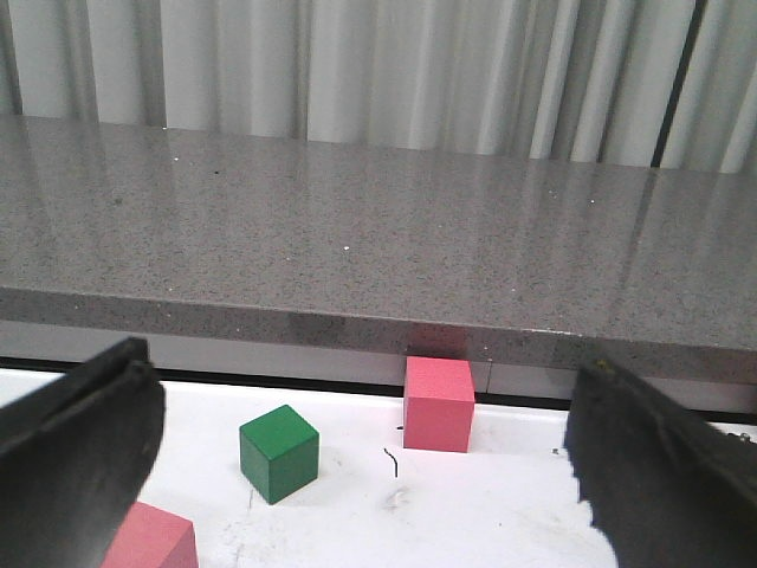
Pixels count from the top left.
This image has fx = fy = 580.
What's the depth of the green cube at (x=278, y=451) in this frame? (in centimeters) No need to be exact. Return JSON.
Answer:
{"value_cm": 46}
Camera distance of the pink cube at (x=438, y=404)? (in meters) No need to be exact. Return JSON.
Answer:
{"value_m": 0.51}
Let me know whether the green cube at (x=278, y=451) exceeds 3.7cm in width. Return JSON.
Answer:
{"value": true}
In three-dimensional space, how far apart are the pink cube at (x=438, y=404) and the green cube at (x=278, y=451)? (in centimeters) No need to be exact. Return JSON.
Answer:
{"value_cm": 14}
